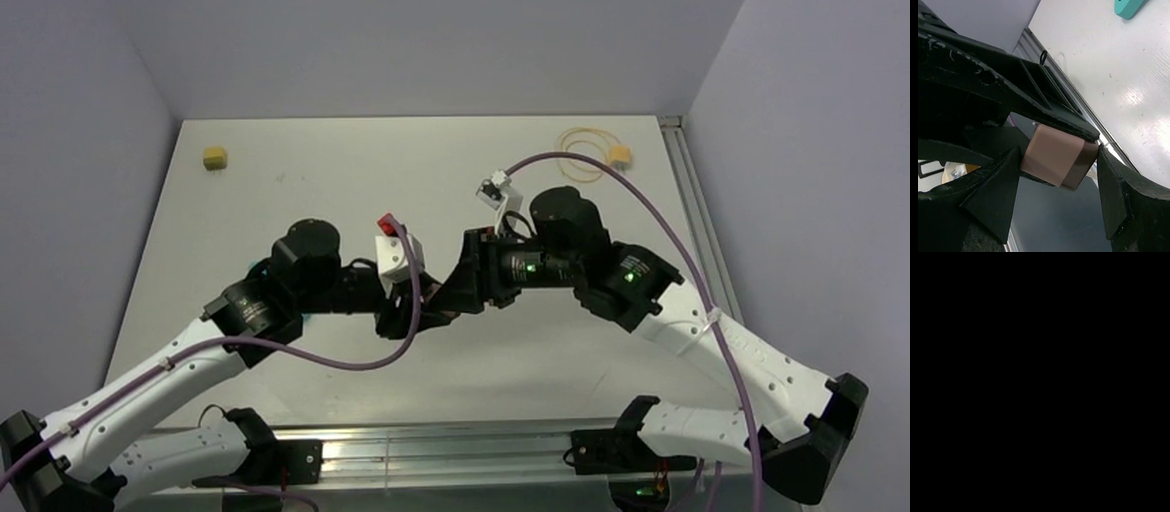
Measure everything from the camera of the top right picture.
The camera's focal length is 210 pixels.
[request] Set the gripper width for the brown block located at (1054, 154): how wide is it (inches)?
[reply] Approx. 2 inches.
